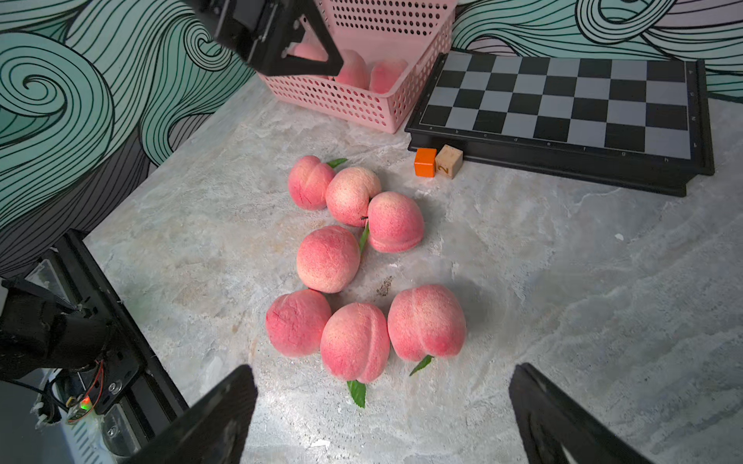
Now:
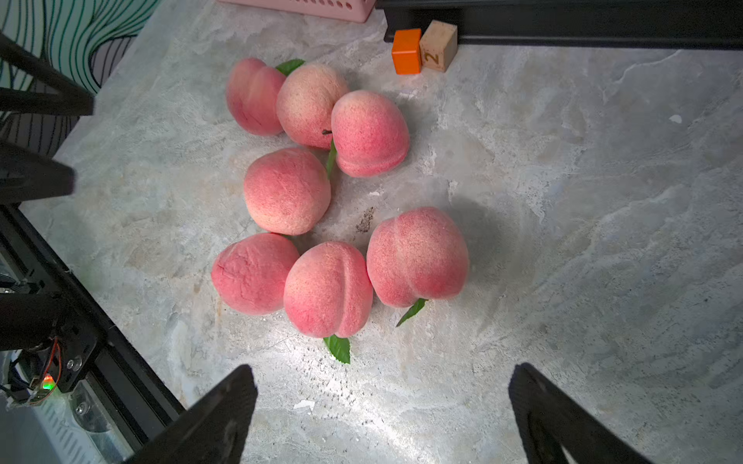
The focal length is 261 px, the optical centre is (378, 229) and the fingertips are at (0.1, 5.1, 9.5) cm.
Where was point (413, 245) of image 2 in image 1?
[426, 313]
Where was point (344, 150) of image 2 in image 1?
[376, 233]
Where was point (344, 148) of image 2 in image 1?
[377, 232]
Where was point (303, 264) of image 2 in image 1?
[340, 318]
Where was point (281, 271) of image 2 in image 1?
[319, 322]
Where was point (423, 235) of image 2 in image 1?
[433, 306]
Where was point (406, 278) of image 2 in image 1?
[419, 337]
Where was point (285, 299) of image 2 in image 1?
[323, 344]
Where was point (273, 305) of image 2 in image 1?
[309, 349]
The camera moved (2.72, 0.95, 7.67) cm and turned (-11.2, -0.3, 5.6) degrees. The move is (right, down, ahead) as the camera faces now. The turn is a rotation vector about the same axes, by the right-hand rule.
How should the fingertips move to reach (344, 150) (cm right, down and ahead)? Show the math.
Same point in image 1: (376, 233)
Lens distortion: small, but non-square pixels can throw off triangulation
Estimated depth ≈ 23.4 cm
Right of the camera ≈ -3.1 cm
Down from the camera ≈ -6.6 cm
Offset = (right, down, depth) - fingertips = (-3.1, -6.6, 23.4) - (0.1, 5.1, 9.5) = (-3.2, -11.7, 13.9) cm
Between the fingers? no
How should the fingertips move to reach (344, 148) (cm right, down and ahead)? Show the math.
Same point in image 1: (377, 232)
Lens distortion: small, but non-square pixels can throw off triangulation
Estimated depth ≈ 23.2 cm
Right of the camera ≈ -3.0 cm
Down from the camera ≈ -6.8 cm
Offset = (right, down, depth) - fingertips = (-3.0, -6.8, 23.2) - (0.1, 5.1, 9.5) = (-3.1, -11.9, 13.7) cm
Between the fingers? no
